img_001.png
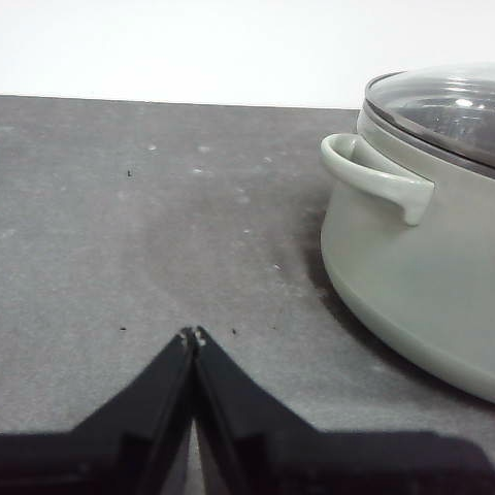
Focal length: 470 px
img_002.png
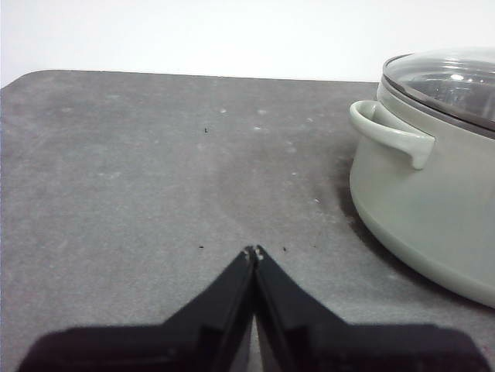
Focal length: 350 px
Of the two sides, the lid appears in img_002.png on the right.
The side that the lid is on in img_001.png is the right.
